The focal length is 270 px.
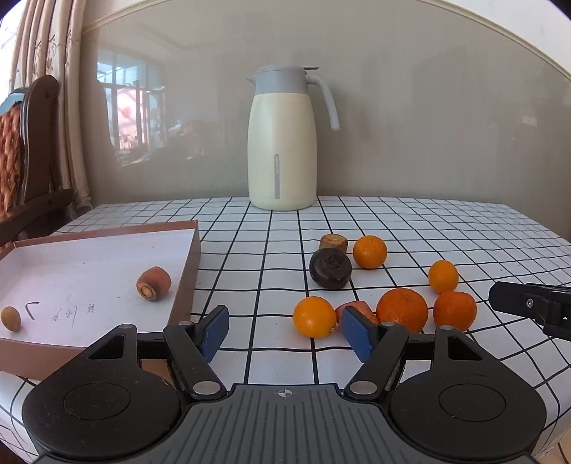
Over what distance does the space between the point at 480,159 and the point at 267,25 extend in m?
0.638

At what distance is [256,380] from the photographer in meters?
0.163

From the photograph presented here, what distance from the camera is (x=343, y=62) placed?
0.486 metres

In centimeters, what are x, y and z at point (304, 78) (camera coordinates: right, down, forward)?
(3.5, -30.4, 41.2)

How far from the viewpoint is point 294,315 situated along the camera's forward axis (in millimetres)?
199

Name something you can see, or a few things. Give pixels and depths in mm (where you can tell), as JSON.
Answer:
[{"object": "cardboard tray", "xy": [189, 271]}, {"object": "carrot stub", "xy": [153, 284], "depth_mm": 225}, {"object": "small orange", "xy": [314, 317], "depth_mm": 191}]

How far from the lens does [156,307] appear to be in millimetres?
228

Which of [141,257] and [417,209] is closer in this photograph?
[141,257]

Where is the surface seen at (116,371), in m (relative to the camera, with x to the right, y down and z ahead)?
(-0.048, 0.035, 0.059)

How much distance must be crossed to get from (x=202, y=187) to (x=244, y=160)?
0.122 m

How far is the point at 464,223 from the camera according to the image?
0.433 metres

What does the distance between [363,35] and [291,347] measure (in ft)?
2.119

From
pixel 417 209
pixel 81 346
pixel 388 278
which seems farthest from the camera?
pixel 417 209

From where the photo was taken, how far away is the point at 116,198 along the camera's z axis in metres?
0.618

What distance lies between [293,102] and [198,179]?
30.2cm

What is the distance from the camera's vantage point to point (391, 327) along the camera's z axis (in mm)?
94

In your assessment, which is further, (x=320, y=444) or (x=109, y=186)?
(x=109, y=186)

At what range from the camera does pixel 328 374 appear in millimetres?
167
